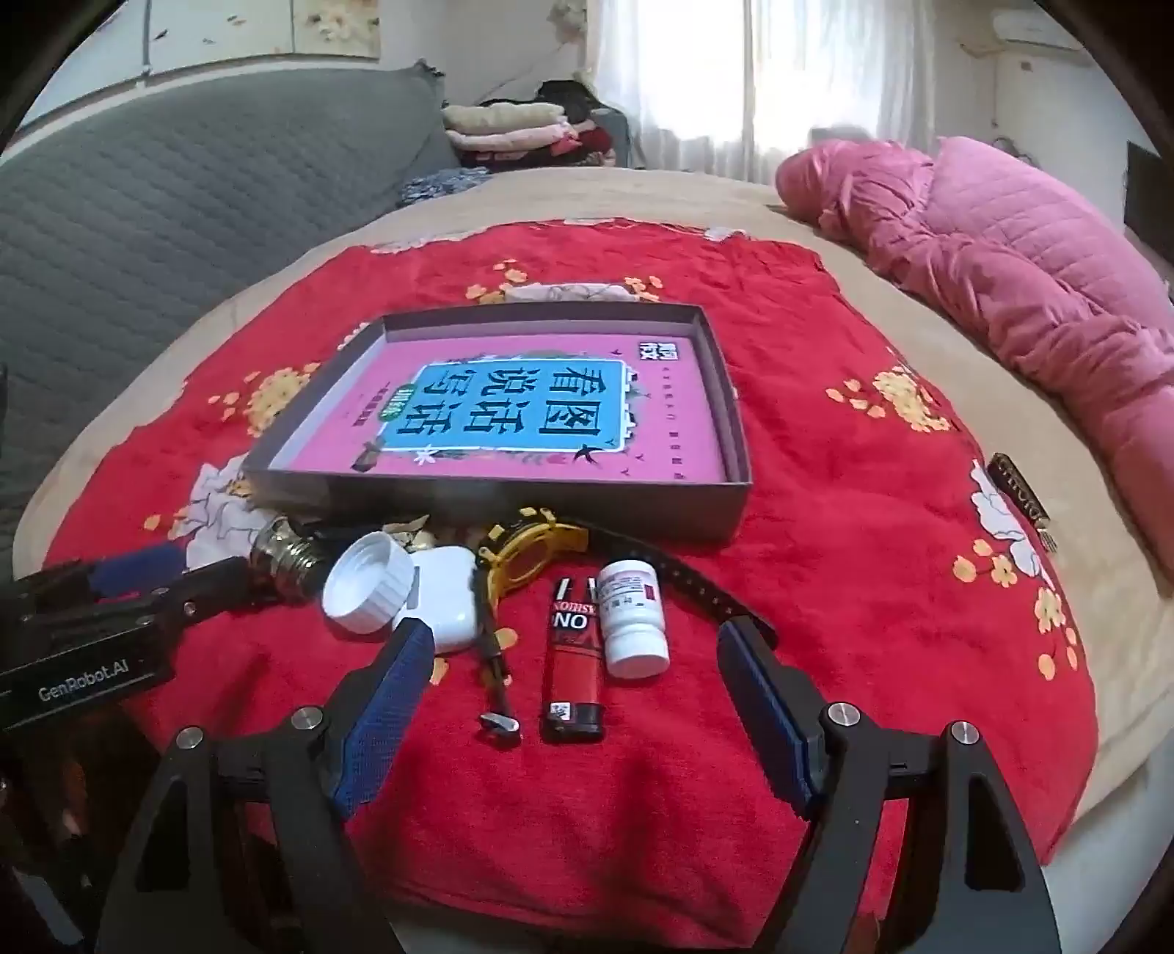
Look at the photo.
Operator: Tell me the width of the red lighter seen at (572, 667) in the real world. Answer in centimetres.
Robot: 2.2 cm.
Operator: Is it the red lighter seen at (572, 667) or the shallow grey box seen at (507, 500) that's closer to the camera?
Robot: The red lighter.
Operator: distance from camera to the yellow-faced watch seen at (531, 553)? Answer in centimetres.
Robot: 21.3 cm.
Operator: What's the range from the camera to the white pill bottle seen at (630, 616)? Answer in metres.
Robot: 0.177 m.
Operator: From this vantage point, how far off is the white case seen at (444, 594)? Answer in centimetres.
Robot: 19.7 cm.
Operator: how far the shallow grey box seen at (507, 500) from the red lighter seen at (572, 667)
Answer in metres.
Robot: 0.086 m.
